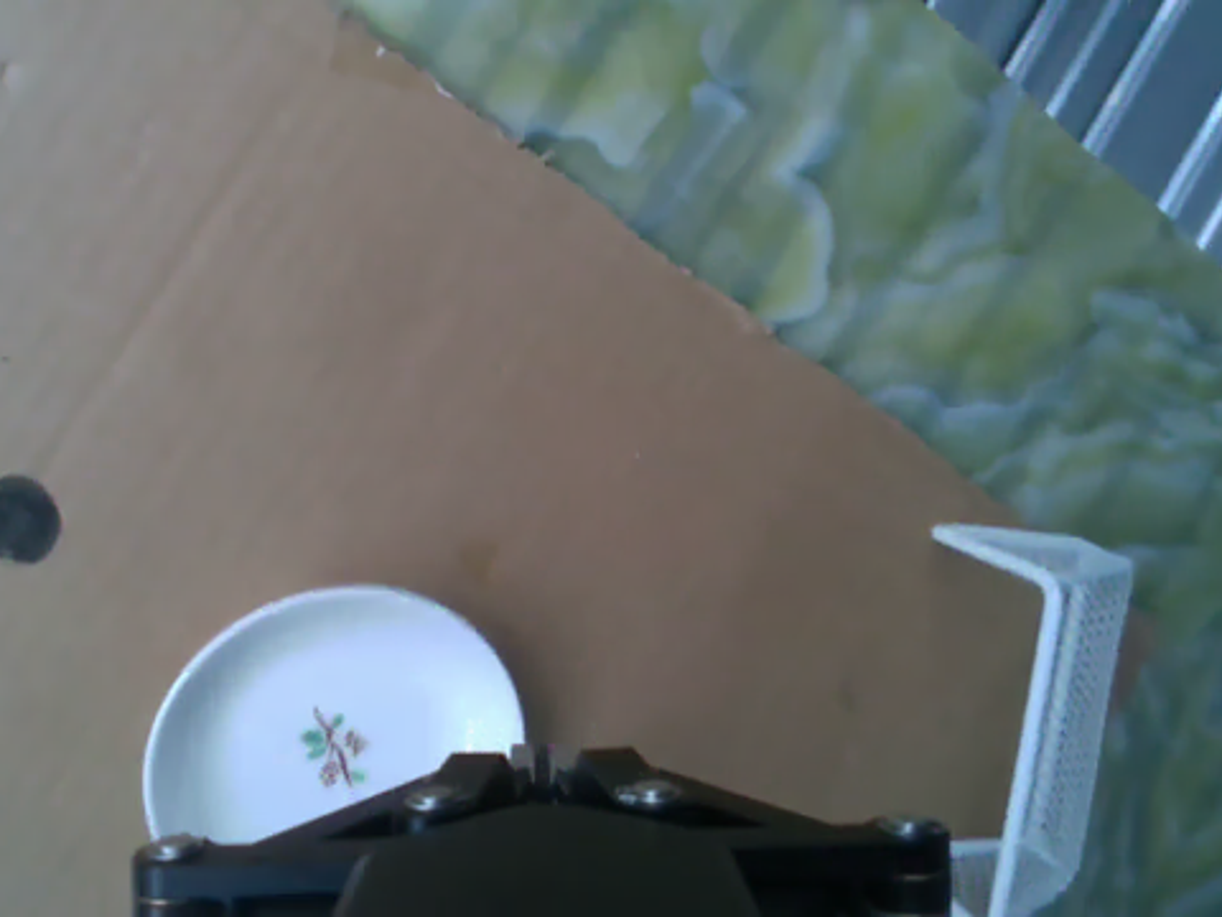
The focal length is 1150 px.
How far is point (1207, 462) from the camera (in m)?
0.411
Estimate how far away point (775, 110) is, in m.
0.339
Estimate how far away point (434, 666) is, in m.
0.320
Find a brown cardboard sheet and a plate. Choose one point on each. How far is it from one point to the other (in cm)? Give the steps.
Brown cardboard sheet: at (164, 268), depth ≈ 29.1 cm
Plate: at (350, 686), depth ≈ 31.9 cm
Offset in the image plane ≈ 11.9 cm
Depth offset = 31.9 - 29.1 = 2.8 cm
Distance = sqrt(offset in the image plane^2 + depth offset^2) = sqrt(11.9^2 + 2.8^2) = 12.2 cm
